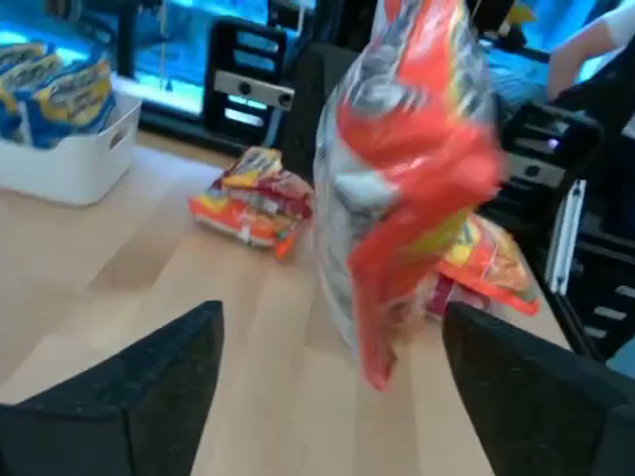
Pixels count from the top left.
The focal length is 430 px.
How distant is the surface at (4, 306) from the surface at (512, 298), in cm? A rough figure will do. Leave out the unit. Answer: 43
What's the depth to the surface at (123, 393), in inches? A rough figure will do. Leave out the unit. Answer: 2
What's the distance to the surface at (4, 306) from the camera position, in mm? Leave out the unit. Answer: 304
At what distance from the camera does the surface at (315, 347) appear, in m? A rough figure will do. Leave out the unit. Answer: 0.36
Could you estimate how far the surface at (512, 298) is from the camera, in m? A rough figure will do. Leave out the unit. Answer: 0.41
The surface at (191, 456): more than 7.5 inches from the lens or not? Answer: nope
